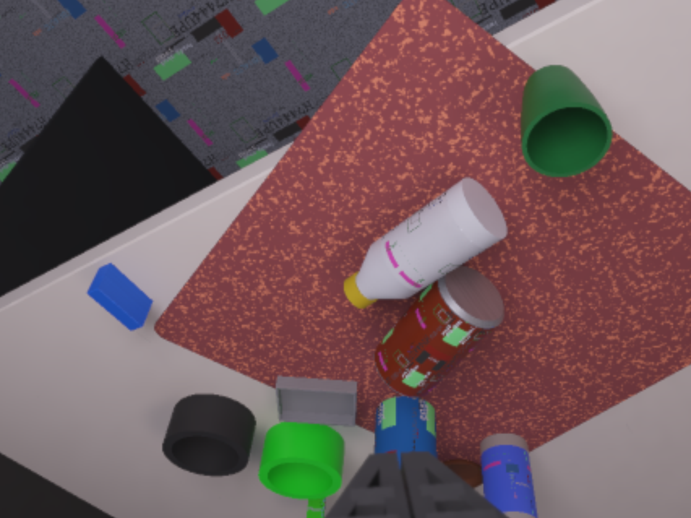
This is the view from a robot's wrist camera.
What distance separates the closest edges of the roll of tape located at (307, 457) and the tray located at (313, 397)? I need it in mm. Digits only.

21

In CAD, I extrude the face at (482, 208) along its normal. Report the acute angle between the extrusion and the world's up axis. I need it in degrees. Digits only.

90

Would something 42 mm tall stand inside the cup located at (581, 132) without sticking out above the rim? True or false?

True

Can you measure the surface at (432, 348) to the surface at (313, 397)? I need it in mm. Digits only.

213

